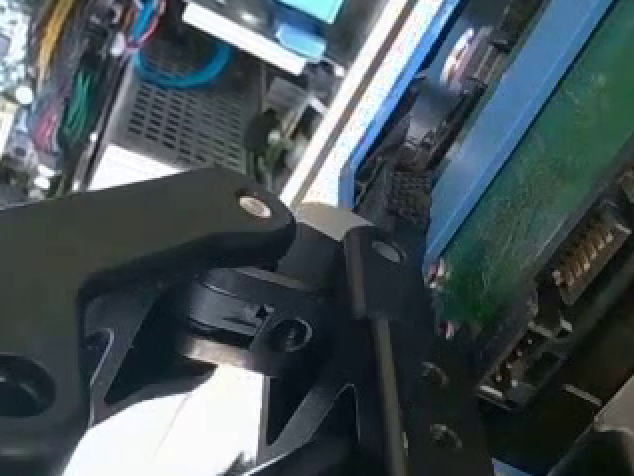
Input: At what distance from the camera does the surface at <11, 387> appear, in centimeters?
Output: Looks like 7.1 centimeters.
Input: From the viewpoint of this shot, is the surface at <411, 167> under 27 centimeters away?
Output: Yes
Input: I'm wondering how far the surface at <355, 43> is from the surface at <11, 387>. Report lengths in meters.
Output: Close to 0.241 meters.
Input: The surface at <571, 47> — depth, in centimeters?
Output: Somewhere near 11.7 centimeters.
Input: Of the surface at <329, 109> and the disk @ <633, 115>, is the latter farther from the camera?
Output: No
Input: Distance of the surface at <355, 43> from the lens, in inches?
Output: Looks like 11.6 inches.
